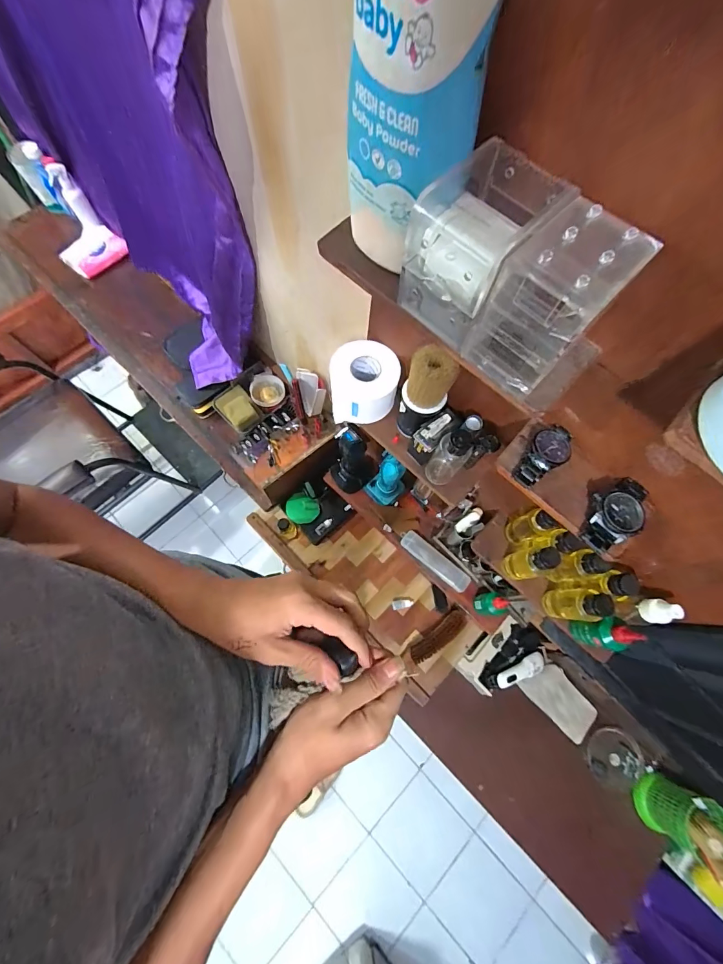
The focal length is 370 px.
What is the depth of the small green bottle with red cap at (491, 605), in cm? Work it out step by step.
Edges: (472, 604), (509, 604)
True size ≈ 7.0 cm
Apparent size = 509 − 472 = 37 px
Depth = focal length × true size ÷ apparent size = 370 × 7.0 ÷ 37 = 70.0 cm
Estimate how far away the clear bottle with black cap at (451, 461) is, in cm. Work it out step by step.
Edges: (466, 430), (432, 485)
True size ≈ 8.2 cm
Apparent size = √((466 − 432)² + (485 − 430)²) = 65 px
Depth = focal length × true size ÷ apparent size = 370 × 8.2 ÷ 65 = 46.7 cm
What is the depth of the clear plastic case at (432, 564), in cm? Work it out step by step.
Edges: (403, 535), (467, 588)
True size ≈ 17.2 cm
Apparent size = √((467 − 403)² + (588 − 535)²) = 83 px
Depth = focal length × true size ÷ apparent size = 370 × 17.2 ÷ 83 = 76.7 cm
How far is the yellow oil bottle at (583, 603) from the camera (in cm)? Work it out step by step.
Edges: (541, 603), (615, 606)
True size ≈ 9.9 cm
Apparent size = √((615 − 541)² + (606 − 603)²) = 74 px
Depth = focal length × true size ÷ apparent size = 370 × 9.9 ÷ 74 = 49.5 cm
